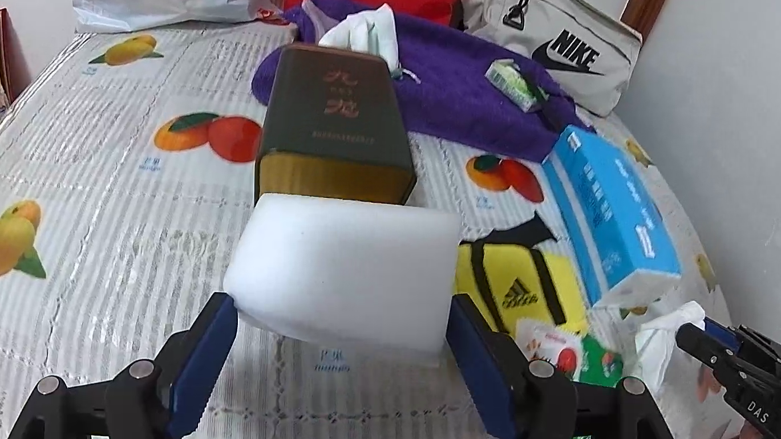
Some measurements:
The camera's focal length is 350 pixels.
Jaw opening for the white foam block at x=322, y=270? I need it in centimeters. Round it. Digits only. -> 5
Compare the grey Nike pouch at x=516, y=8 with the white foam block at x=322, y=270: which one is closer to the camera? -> white foam block
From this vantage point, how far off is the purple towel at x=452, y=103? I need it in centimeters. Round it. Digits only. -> 27
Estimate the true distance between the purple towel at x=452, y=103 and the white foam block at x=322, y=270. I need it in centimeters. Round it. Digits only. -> 21
